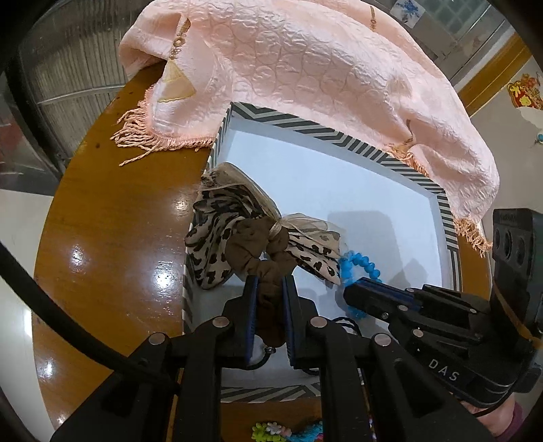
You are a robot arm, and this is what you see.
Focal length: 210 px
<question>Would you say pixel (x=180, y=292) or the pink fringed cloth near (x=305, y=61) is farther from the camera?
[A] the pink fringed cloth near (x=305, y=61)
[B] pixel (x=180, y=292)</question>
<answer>A</answer>
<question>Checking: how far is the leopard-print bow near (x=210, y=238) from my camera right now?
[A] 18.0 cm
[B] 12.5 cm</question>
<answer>B</answer>
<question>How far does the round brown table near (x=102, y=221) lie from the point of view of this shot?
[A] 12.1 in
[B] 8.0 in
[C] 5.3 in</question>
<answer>C</answer>
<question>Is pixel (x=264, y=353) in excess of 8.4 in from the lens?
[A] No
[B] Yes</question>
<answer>A</answer>
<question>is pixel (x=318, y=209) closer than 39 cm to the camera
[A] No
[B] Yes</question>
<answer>B</answer>
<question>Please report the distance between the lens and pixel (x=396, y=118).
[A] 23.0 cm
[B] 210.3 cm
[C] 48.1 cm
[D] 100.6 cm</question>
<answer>A</answer>
